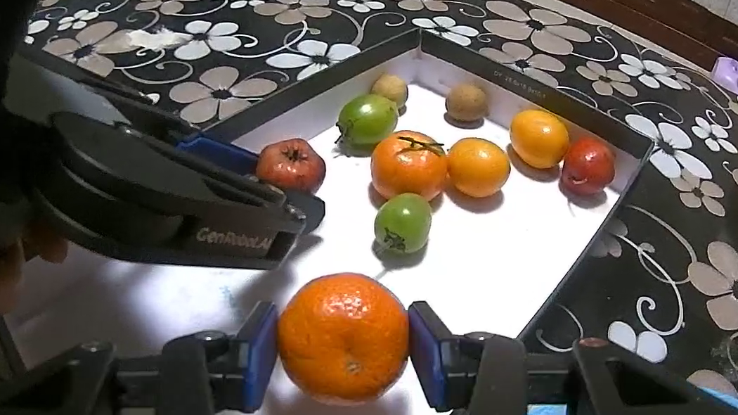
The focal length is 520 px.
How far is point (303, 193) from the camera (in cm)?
22.8
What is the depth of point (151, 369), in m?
0.087
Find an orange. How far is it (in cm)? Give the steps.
Pixel: (345, 329)
Edges: (343, 273), (343, 403)
Span in pixels = 403 - 273 = 130 px
Real span ≈ 3.6 cm
Depth = focal length × real span / span in pixels = 520 × 3.6 / 130 = 14.4 cm
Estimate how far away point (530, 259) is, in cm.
24.6
